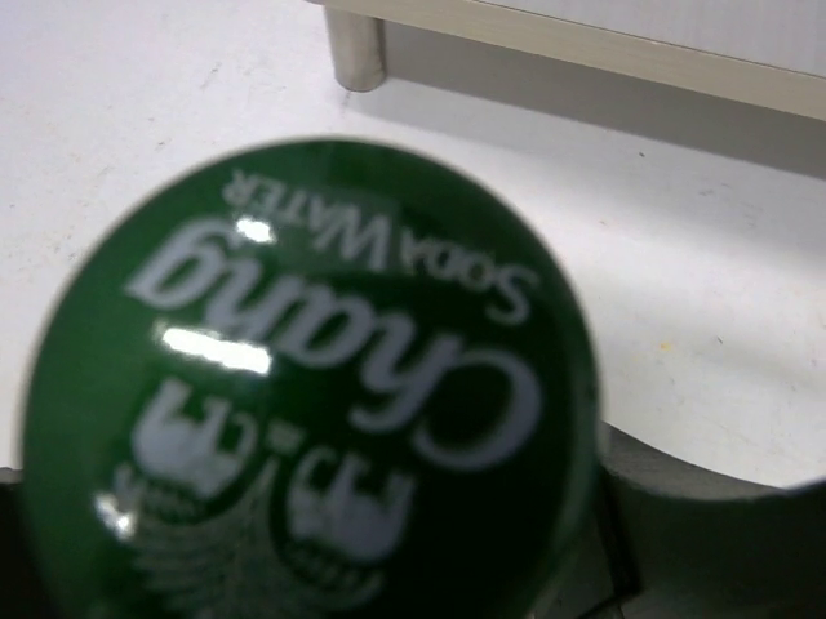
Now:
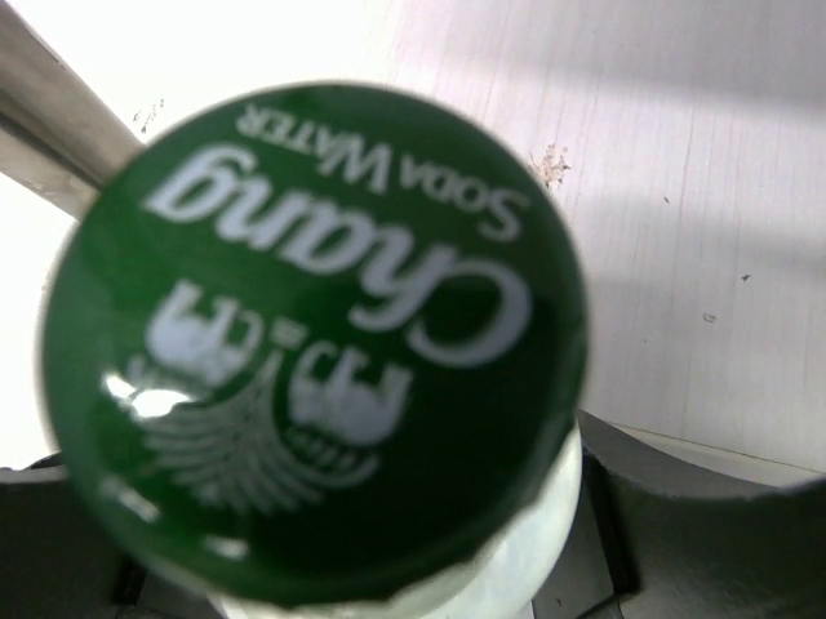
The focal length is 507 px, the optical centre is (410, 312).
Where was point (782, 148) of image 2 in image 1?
out of view
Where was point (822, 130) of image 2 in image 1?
out of view
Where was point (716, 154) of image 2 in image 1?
out of view
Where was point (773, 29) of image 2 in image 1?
out of view
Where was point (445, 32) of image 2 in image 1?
out of view
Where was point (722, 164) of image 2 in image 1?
out of view
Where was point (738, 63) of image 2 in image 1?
out of view
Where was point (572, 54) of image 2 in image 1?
out of view
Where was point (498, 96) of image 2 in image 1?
out of view
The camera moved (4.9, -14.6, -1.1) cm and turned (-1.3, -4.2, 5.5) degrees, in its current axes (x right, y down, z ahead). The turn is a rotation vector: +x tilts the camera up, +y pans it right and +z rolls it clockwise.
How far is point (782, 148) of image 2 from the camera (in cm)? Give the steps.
Same point in image 1: out of view, so can't triangulate
Depth by eye ≈ 18.5 cm
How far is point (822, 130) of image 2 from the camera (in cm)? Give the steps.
Same point in image 1: out of view, so can't triangulate
Depth by eye ≈ 18.5 cm
